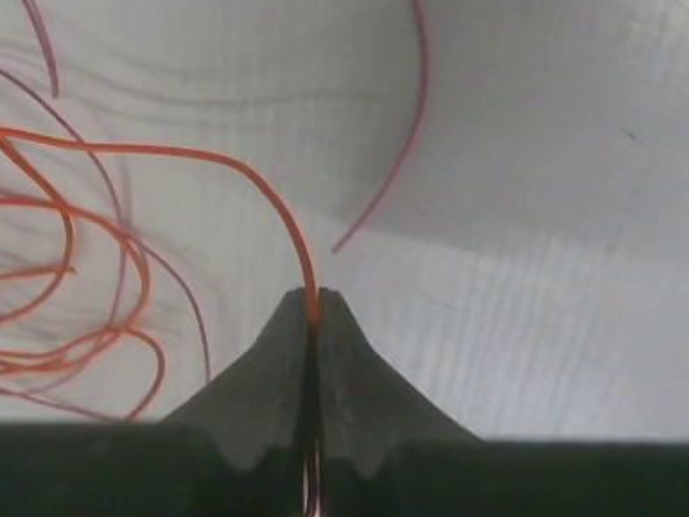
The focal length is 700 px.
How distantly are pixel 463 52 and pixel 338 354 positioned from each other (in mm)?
75

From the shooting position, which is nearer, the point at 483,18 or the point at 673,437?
the point at 483,18

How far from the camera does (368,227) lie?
0.560 ft

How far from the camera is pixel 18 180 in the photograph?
7.59 inches

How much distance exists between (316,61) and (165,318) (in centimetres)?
9.0

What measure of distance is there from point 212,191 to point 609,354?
105 mm

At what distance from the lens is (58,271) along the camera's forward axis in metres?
0.204

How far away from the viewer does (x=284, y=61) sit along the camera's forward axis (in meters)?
0.157

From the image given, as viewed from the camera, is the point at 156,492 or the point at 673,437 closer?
the point at 156,492

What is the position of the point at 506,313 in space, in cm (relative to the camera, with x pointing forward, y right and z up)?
(17.1, 3.9, -1.3)

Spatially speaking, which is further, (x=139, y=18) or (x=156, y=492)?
(x=139, y=18)

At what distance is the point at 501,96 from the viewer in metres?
0.147

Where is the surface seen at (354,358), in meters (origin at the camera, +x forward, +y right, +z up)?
(0.103, 0.001, -0.014)

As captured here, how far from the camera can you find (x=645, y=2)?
132 millimetres

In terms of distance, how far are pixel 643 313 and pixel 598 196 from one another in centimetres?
3.1

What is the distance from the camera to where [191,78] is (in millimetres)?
165

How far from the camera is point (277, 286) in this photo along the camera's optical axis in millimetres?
187

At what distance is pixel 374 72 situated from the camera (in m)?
0.153

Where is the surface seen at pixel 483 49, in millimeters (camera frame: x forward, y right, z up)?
(144, 29, 44)

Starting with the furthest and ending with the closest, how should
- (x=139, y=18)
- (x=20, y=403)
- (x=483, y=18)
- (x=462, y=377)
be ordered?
1. (x=20, y=403)
2. (x=462, y=377)
3. (x=139, y=18)
4. (x=483, y=18)

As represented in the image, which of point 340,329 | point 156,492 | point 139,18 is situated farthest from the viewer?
point 139,18

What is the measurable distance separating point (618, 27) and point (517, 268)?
57 mm

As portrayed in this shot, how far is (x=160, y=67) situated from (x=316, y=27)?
42mm
